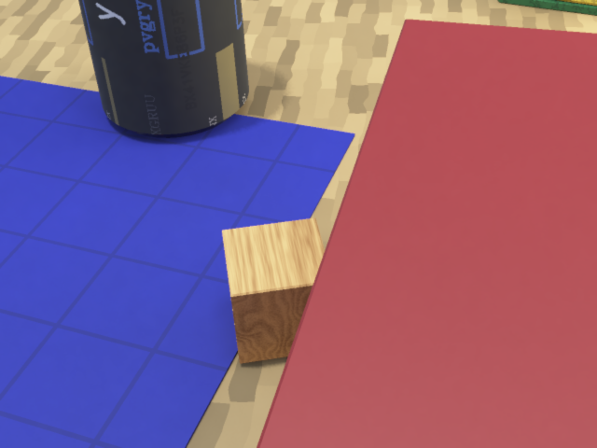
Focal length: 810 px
**Question:** So how far away from us is point <442, 274> in this picture? No need to be exact. Reply in plain English.
**Answer:** 18 centimetres from the camera.

**Question:** Which is nearest the camera out of point <233, 191> and the block near <270, 284>? Reply in plain English.
**Answer:** The block near <270, 284>.

**Question:** How much is the distance from point <389, 168> to the block near <270, 284>? No need to be exact. Reply in plain English.
**Answer:** Roughly 7 centimetres.

**Question:** How much is the distance from point <289, 327> to point <233, 191>? No need to be exact. Reply in plain English.
**Answer:** The distance is about 10 centimetres.

**Question:** How far back from the lens is point <131, 57>? No need to be exact. Reply in plain English.
**Answer:** Depth: 36 centimetres.

**Question:** between point <303, 12> and point <469, 189> which is further from camera
Reply in plain English.
**Answer:** point <303, 12>

